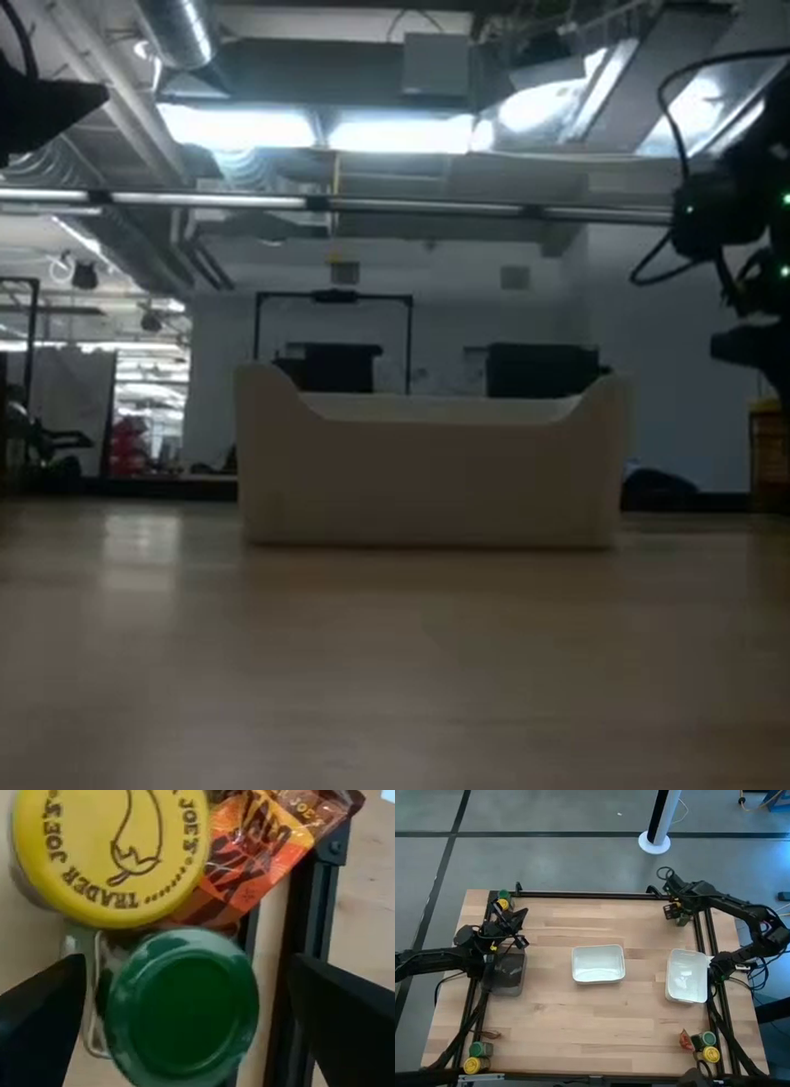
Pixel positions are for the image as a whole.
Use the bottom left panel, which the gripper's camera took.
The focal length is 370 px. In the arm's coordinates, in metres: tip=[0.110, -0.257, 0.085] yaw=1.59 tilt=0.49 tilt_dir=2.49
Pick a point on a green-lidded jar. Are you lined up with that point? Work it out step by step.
Green-lidded jar: at (182, 1007)
Going straight down, the gripper lands at: (189, 969)
Error right in the picture ≈ -0.006 m
Error up in the picture ≈ -0.009 m
Picture right, in the arm's axes = (cos(yaw), sin(yaw)) = (cos(1.59), sin(1.59)) = (-0.019, 1.000)
Picture up, in the arm's axes = (-sin(yaw), cos(yaw)) = (-1.000, -0.019)
Move = error right × picture right + error up × picture up = -0.006 × (-0.019, 1.000) + (-0.009) × (-1.000, -0.019) = (0.009, -0.006) m
Goal = tip + move = (0.110, -0.257) + (0.009, -0.006) = (0.119, -0.263) m
Length of the move = √(0.009² + (-0.006)²) = 0.011 m
Lined up (within 0.02 m)? 0.011 < 0.02, so yes
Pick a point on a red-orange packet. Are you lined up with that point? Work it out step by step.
Red-orange packet: at (271, 812)
Going straight down, the gripper lands at: (189, 969)
Error right in the picture ≈ 0.070 m
Error up in the picture ≈ 0.068 m
Picture right, in the arm's axes = (cos(yaw), sin(yaw)) = (cos(1.59), sin(1.59)) = (-0.019, 1.000)
Picture up, in the arm's axes = (-sin(yaw), cos(yaw)) = (-1.000, -0.019)
Move = error right × picture right + error up × picture up = 0.070 × (-0.019, 1.000) + 0.068 × (-1.000, -0.019) = (-0.069, 0.069) m
Goal = tip + move = (0.110, -0.257) + (-0.069, 0.069) = (0.041, -0.188) m
Length of the move = √((-0.069)² + 0.069²) = 0.098 m
Lined up (within 0.02 m)? 0.098 ≥ 0.02, so no
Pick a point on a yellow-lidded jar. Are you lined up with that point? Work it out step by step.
Yellow-lidded jar: at (110, 822)
Going straight down, the gripper lands at: (189, 969)
Error right in the picture ≈ -0.026 m
Error up in the picture ≈ 0.038 m
Picture right, in the arm's axes = (cos(yaw), sin(yaw)) = (cos(1.59), sin(1.59)) = (-0.019, 1.000)
Picture up, in the arm's axes = (-sin(yaw), cos(yaw)) = (-1.000, -0.019)
Move = error right × picture right + error up × picture up = -0.026 × (-0.019, 1.000) + 0.038 × (-1.000, -0.019) = (-0.038, -0.027) m
Goal = tip + move = (0.110, -0.257) + (-0.038, -0.027) = (0.072, -0.284) m
Length of the move = √((-0.038)² + (-0.027)²) = 0.047 m
Lined up (within 0.02 m)? 0.047 ≥ 0.02, so no
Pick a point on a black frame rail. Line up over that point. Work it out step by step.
Black frame rail: at (307, 932)
Going straight down, the gripper lands at: (189, 969)
Error right in the picture ≈ 0.114 m
Error up in the picture ≈ 0.005 m
Picture right, in the arm's axes = (cos(yaw), sin(yaw)) = (cos(1.59), sin(1.59)) = (-0.019, 1.000)
Picture up, in the arm's axes = (-sin(yaw), cos(yaw)) = (-1.000, -0.019)
Move = error right × picture right + error up × picture up = 0.114 × (-0.019, 1.000) + 0.005 × (-1.000, -0.019) = (-0.007, 0.114) m
Goal = tip + move = (0.110, -0.257) + (-0.007, 0.114) = (0.103, -0.143) m
Length of the move = √((-0.007)² + 0.114²) = 0.114 m
Lined up before moving (within 0.02 m)? 0.114 ≥ 0.02, so no
